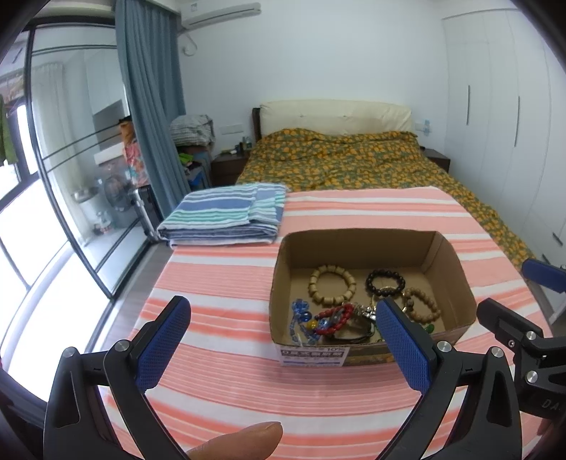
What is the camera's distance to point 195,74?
188.0 cm

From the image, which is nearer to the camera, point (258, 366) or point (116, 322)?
point (258, 366)

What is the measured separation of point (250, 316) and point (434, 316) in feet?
1.02

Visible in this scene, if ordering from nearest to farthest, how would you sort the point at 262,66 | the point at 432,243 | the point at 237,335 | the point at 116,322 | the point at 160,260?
the point at 237,335 < the point at 432,243 < the point at 116,322 < the point at 160,260 < the point at 262,66

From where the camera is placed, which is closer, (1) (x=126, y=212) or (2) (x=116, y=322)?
(2) (x=116, y=322)

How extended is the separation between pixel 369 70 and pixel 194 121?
1.94 meters

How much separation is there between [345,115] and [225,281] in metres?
2.13

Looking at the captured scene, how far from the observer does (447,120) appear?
6.461 ft

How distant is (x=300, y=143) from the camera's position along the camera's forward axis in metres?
1.92

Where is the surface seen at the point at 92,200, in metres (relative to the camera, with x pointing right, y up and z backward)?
(-2.287, 0.375, -1.917)

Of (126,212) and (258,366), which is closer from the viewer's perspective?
(258,366)

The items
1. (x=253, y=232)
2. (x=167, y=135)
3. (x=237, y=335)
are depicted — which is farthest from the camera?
(x=167, y=135)

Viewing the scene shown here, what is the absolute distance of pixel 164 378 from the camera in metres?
0.25

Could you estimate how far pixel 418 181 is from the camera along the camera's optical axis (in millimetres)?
1411

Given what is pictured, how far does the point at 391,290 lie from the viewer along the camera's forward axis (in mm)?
338

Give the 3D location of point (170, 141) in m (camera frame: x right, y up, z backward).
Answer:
(-0.932, 0.744, -1.569)

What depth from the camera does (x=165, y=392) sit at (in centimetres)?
22.7

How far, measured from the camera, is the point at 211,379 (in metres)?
0.26

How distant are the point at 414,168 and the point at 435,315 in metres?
1.74

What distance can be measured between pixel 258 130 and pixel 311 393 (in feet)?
7.72

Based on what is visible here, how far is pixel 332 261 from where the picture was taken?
40.0 cm

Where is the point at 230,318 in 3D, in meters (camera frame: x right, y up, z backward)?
(-0.089, -0.149, -0.345)

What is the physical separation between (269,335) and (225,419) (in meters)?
0.15
